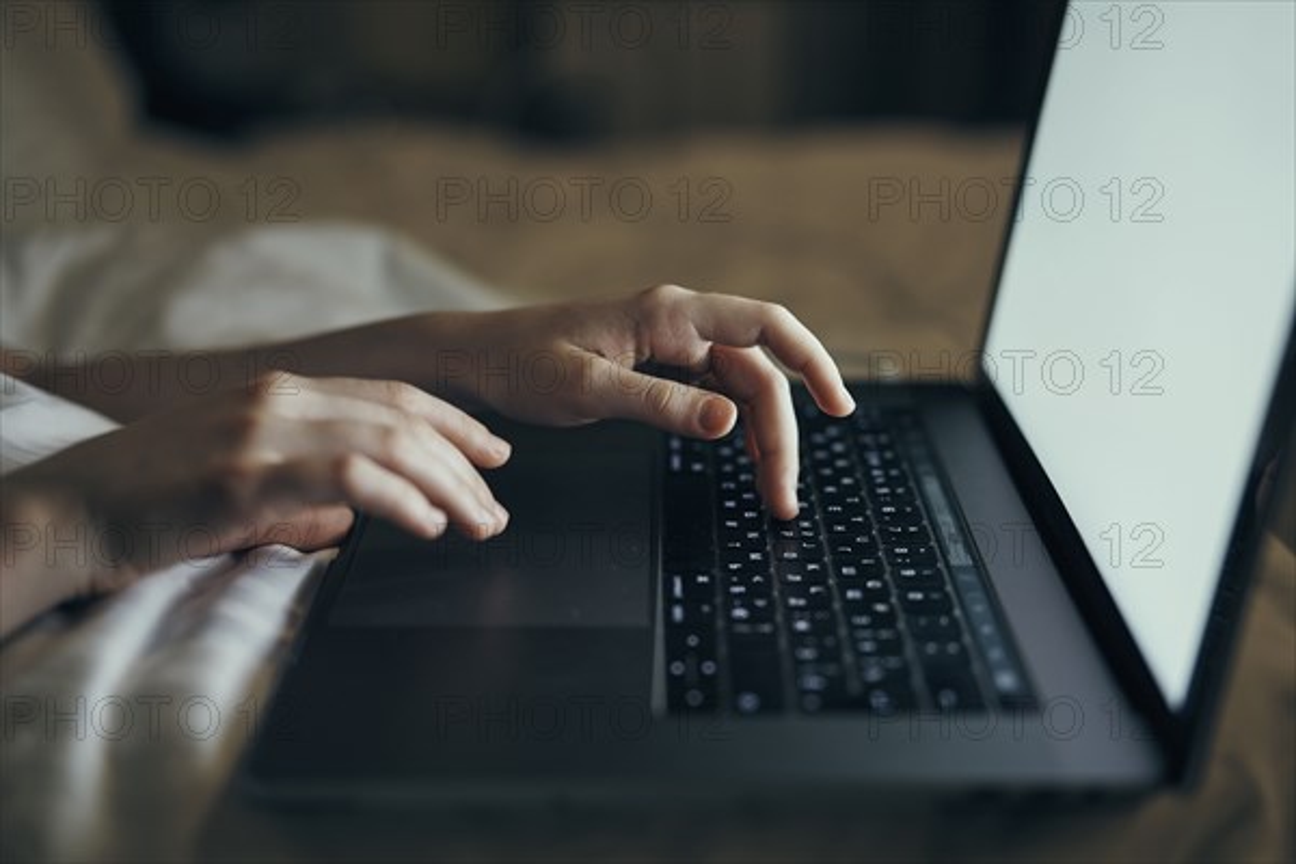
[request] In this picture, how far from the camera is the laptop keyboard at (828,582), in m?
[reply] 0.678 m
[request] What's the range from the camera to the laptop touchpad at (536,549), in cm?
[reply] 71.4 cm
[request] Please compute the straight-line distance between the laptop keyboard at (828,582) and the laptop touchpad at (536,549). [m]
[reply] 0.111 m
